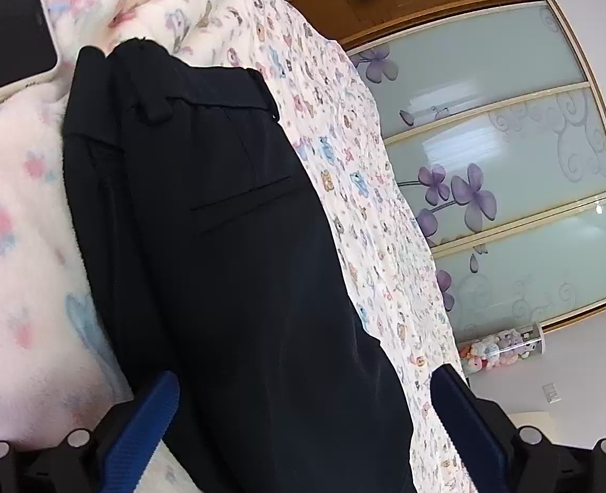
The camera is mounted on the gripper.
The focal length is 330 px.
Measured from the camera, the point at 559,195 is 1.8 m away.
When the point at 527,366 and the point at 75,121 are compared by camera distance, the farther is the point at 527,366.
Measured from the camera, the point at 375,117 is 1.1 m away.
